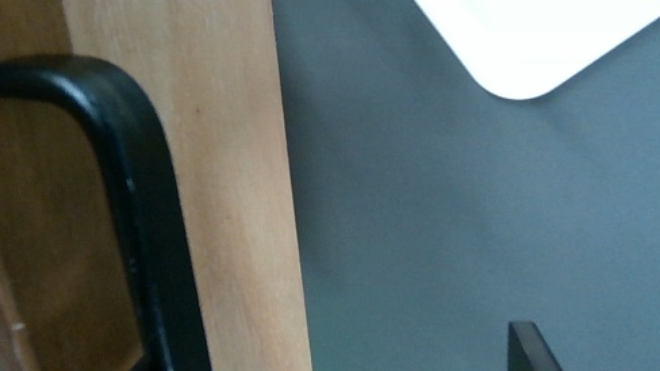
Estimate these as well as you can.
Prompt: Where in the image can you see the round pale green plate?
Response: No round pale green plate in view, so I can't say.

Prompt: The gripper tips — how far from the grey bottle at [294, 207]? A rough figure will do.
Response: This photo doesn't show any grey bottle.

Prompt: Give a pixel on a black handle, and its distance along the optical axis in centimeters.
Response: [148, 220], 10 centimeters

